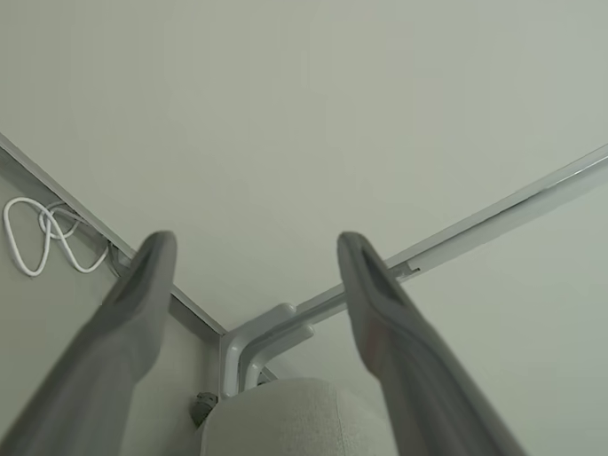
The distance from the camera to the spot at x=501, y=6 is 631 millimeters.
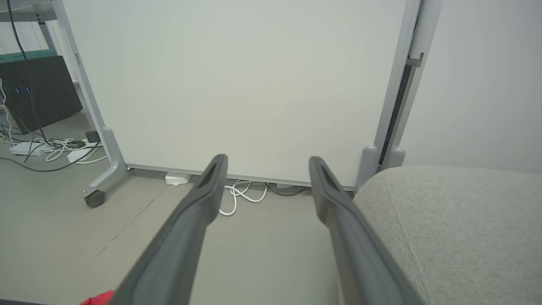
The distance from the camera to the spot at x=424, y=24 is 460 millimeters.
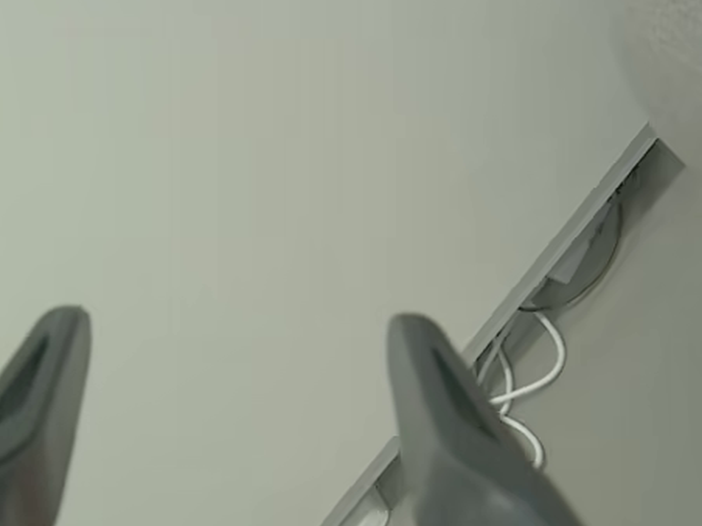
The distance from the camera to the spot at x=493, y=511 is 75 millimeters.
